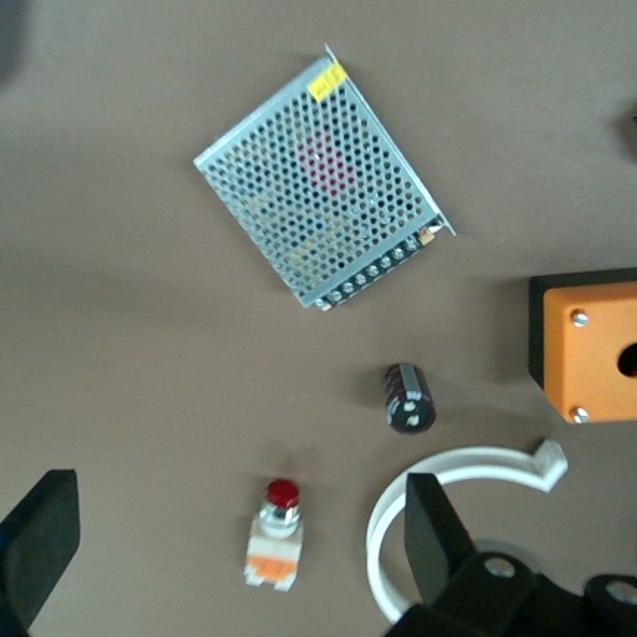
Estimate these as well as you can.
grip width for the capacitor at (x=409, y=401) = 2.6 cm.
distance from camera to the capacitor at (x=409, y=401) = 34.4 cm.
